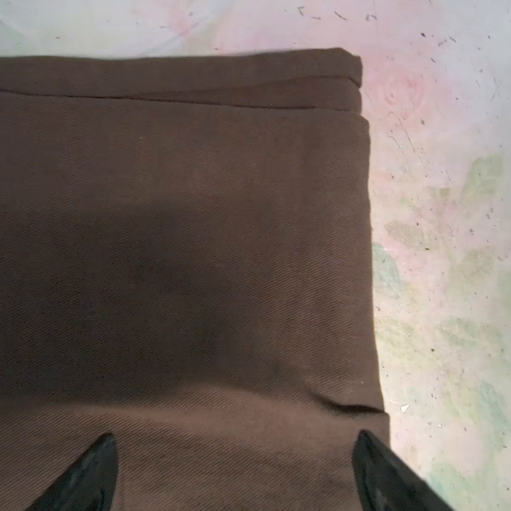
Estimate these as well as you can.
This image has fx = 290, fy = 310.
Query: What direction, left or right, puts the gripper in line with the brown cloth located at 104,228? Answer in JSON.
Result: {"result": "left"}
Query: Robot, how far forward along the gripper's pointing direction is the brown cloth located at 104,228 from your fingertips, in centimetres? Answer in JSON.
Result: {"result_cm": 8.5}
